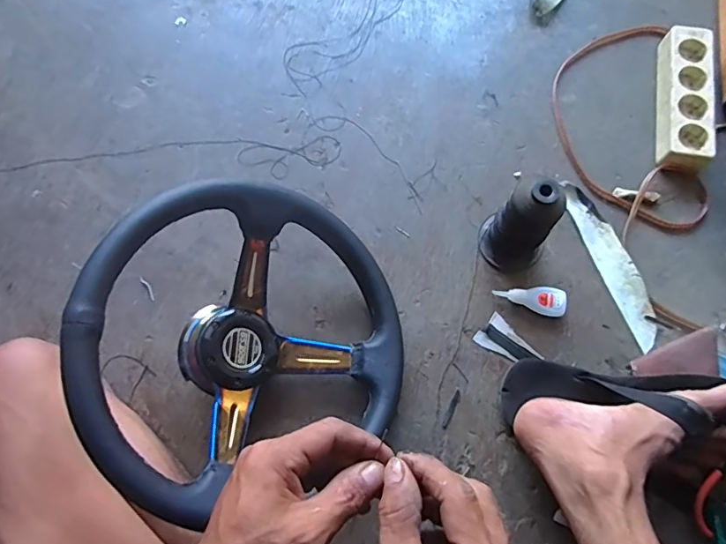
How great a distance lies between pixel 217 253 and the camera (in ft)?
2.172

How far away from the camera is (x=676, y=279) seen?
0.636 m

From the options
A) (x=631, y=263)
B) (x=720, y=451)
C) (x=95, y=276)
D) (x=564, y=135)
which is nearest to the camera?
(x=95, y=276)

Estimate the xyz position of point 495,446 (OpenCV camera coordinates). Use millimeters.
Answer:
(151, 199, 586)

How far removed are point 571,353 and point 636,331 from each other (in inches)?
3.32

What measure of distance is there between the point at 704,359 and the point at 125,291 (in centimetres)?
69.2

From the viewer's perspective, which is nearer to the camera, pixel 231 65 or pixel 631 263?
pixel 631 263

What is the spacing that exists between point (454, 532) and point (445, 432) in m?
0.321

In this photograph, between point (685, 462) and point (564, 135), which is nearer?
point (685, 462)

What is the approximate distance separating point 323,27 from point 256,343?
49.0cm

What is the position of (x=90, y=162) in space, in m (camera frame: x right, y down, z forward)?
(-0.375, -0.150, 0.708)

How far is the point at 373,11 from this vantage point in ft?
2.544

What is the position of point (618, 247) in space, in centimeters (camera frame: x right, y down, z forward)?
(32.0, -3.1, 64.5)

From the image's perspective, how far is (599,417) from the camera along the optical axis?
1.672 ft

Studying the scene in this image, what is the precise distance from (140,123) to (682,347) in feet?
2.466

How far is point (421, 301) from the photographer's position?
2.085ft

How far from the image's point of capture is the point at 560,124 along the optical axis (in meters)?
0.706

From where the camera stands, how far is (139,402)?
1.985 feet

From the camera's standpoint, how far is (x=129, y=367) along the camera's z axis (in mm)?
616

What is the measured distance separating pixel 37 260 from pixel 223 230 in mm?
242

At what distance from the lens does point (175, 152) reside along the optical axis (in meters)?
0.711

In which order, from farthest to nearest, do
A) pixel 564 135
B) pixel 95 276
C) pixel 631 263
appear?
pixel 564 135 → pixel 631 263 → pixel 95 276

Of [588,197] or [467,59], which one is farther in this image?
[467,59]
